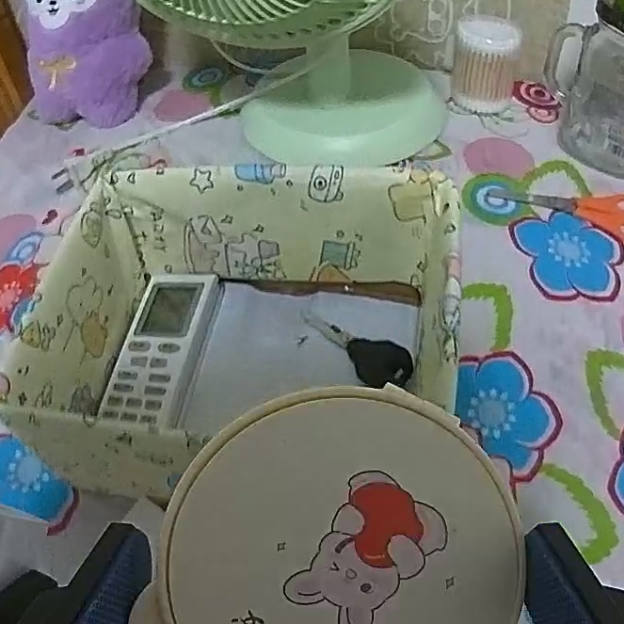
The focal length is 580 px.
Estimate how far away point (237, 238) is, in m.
0.319
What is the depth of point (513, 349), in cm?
33.9
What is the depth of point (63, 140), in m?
0.484
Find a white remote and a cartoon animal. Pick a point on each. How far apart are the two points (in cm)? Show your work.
White remote: at (153, 371), depth ≈ 31.0 cm
Cartoon animal: at (378, 541), depth ≈ 11.0 cm
Gap in the image plane ≈ 11.5 cm
Depth gap = 31.0 - 11.0 = 20.0 cm
Straight-line distance = √(gap in the image plane² + depth gap²) = √(11.5² + 20.0²) = 23.1 cm
